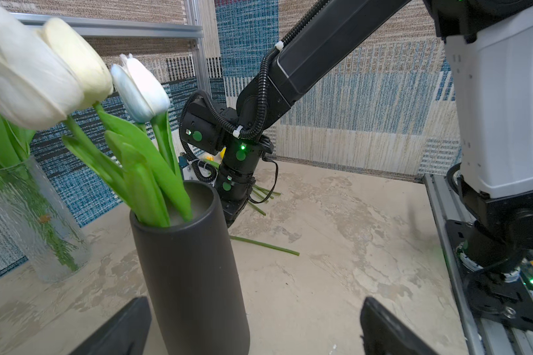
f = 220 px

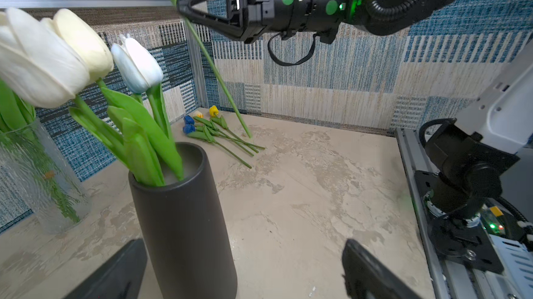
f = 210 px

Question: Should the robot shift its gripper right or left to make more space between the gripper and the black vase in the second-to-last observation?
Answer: right

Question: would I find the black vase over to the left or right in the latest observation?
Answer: left

